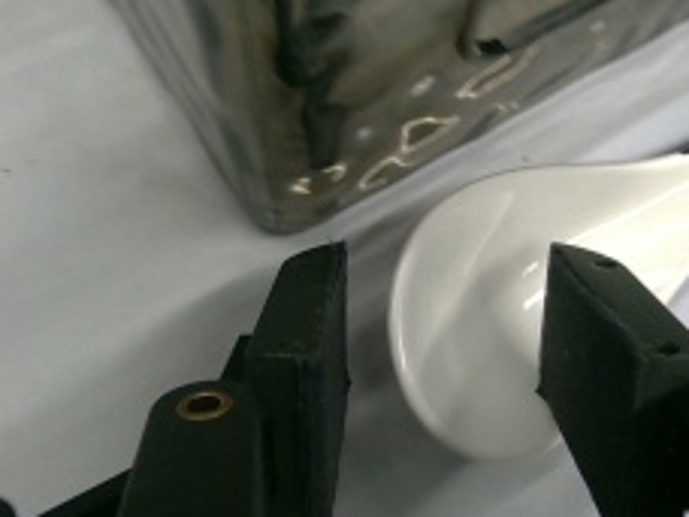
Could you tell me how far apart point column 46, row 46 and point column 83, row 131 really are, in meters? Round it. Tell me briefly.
Estimated: 0.02 meters.

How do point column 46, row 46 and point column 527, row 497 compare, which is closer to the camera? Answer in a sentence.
I'd say point column 527, row 497.

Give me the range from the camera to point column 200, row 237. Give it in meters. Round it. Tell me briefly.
Around 0.12 meters.

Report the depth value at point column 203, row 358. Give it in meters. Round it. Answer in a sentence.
Its depth is about 0.12 meters.

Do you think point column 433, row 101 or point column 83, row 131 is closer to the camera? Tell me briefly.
Point column 433, row 101.

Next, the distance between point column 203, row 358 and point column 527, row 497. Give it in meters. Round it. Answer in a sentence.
My estimate is 0.06 meters.

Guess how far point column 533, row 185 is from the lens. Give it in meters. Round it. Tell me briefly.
Depth: 0.10 meters.

